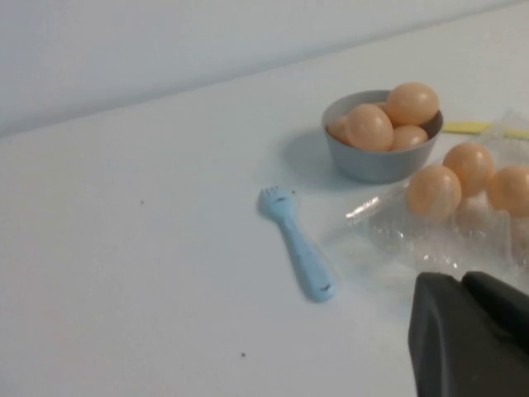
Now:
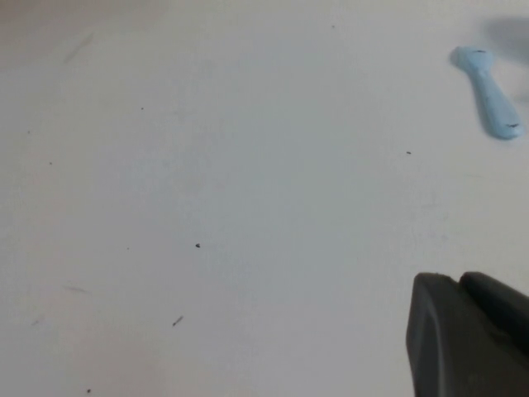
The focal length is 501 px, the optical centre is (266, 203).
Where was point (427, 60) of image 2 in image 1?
[238, 219]
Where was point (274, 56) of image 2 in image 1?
[89, 266]
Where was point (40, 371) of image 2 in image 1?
out of view
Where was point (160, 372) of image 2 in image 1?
out of view
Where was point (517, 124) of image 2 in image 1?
[329, 285]
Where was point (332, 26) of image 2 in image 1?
[141, 201]
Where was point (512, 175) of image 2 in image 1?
[339, 351]
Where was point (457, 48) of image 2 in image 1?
[261, 193]
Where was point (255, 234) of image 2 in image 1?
out of view
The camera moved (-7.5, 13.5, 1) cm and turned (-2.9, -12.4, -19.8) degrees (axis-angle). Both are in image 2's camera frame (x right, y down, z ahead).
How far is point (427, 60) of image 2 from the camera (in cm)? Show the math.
In image 1: (238, 219)
Lens distortion: small
Without the rotation = (238, 219) rotated by (2.9, 12.4, 19.8) degrees = (346, 202)
Shift in y = 202 − 60 = 142 px
Pixels from centre = 202 − 203 = -1 px
Depth = (focal length × move down − pixels from centre × move ahead) / shift = (501 × 13.5 − (-1) × 1) / 142 = (6763.5 − (-1)) / 142 = 6764.5 / 142 = 47.6 cm
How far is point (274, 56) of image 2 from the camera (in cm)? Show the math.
In image 1: (89, 266)
Lens distortion: small
Without the rotation = (89, 266) rotated by (2.9, 12.4, 19.8) degrees = (196, 196)
Shift in y = 196 − 56 = 140 px
Pixels from centre = 196 − 203 = -7 px
Depth = (focal length × move down − pixels from centre × move ahead) / shift = (501 × 13.5 − (-7) × 1) / 140 = (6763.5 − (-7)) / 140 = 6770.5 / 140 = 48.4 cm
